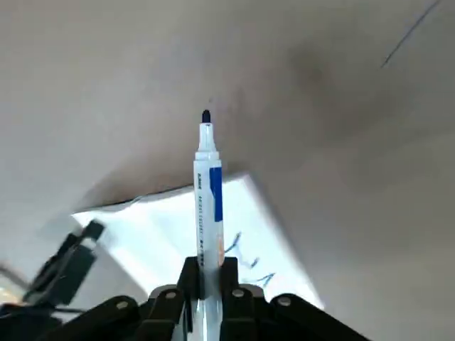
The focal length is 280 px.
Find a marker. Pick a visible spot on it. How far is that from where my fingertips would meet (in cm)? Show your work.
Where the fingertips would meet: pixel (213, 268), depth ≈ 15.6 cm
Marker: pixel (207, 163), depth ≈ 12.9 cm
Ahead = object depth - fingertip depth = 12.9 - 15.6 = -2.7 cm
Right of the fingertips ≈ -0.1 cm
Down from the fingertips ≈ -5.9 cm
Straight-line distance = √(ahead² + right² + down²) = √((-2.7)² + (-0.1)² + (-5.9)²) = 6.5 cm
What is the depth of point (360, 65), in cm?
16.2
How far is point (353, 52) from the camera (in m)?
0.16
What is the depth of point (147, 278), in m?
0.43
